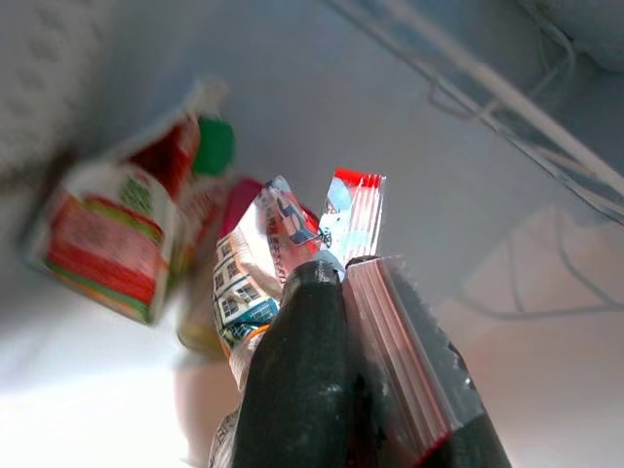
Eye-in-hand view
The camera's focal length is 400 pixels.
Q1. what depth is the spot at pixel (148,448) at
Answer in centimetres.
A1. 15.2

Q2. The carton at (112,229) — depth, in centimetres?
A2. 16.9

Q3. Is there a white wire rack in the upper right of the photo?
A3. Yes, there is.

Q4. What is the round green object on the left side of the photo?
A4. It looks like the green cap of a container.

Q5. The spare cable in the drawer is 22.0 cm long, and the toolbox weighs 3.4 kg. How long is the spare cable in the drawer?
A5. 22.0 cm

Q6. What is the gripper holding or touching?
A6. A crinkled plastic packet

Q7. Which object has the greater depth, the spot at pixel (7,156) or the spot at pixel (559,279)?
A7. spot at pixel (559,279)

